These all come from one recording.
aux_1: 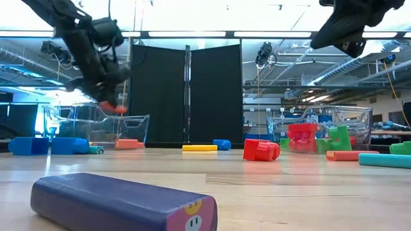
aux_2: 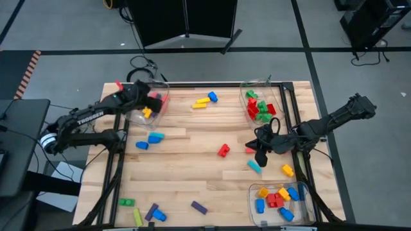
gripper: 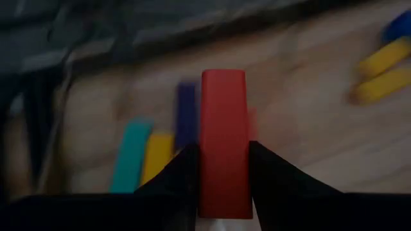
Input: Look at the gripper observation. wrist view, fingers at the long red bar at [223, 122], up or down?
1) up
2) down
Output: 1
